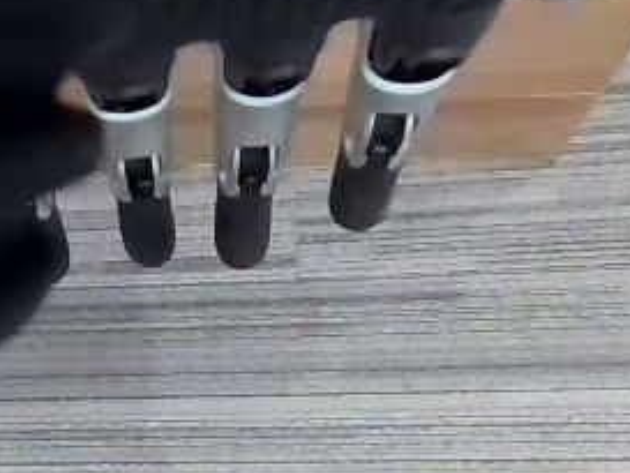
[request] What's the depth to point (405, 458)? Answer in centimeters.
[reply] 61.8 cm
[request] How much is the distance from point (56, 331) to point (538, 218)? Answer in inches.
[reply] 17.8 in
